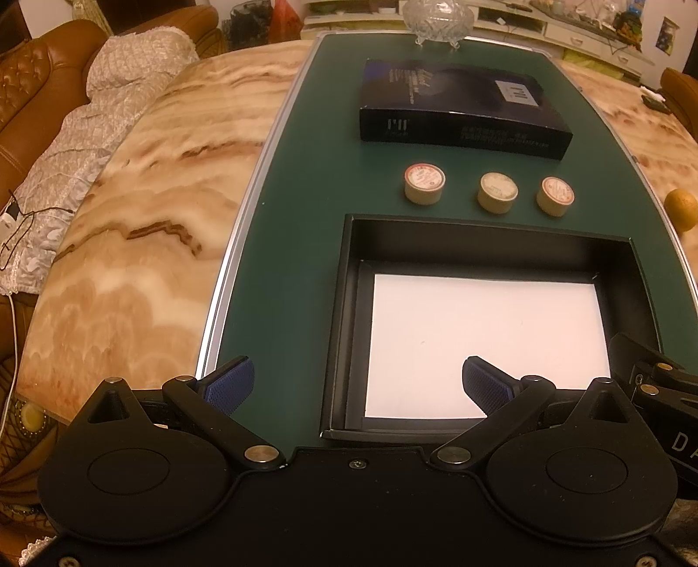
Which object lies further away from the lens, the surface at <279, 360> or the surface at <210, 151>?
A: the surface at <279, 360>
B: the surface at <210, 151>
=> B
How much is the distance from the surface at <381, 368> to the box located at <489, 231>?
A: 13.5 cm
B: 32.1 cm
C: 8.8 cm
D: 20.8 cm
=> A
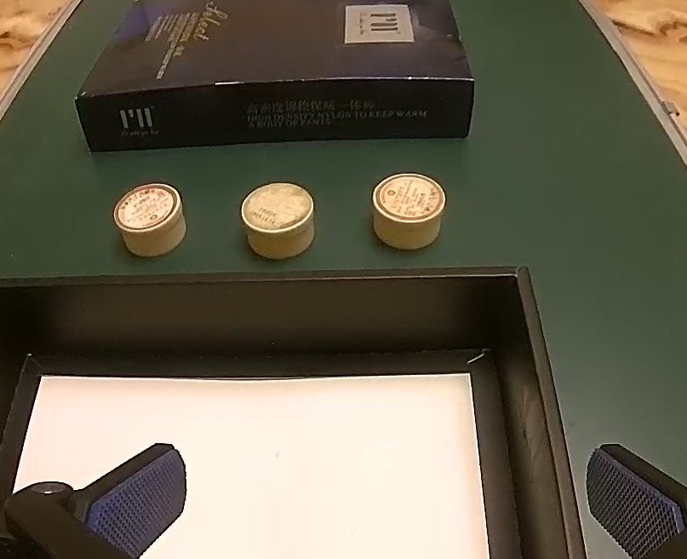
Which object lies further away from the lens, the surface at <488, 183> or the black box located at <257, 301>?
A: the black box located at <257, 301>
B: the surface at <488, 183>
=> B
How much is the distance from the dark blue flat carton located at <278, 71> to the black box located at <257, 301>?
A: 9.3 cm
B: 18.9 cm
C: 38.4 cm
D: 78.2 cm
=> B
